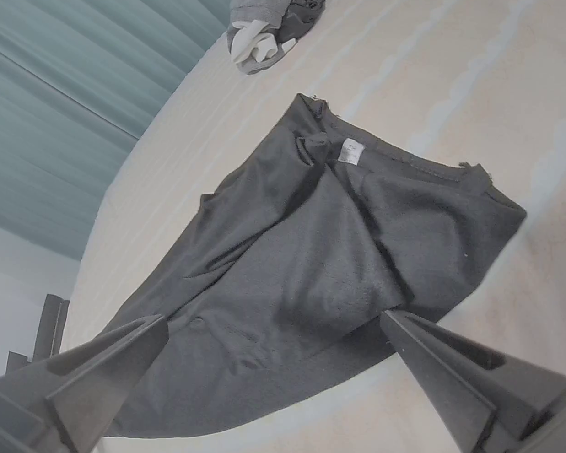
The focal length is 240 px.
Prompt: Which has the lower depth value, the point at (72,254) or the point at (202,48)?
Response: the point at (202,48)

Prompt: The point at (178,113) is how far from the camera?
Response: approx. 68cm

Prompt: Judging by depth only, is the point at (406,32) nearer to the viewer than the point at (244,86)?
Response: yes

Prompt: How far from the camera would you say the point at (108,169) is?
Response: approx. 153cm

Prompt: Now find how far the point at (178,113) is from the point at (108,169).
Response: approx. 132cm

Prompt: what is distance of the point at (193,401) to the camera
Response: approx. 17cm

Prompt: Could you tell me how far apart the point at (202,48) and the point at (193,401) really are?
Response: approx. 168cm

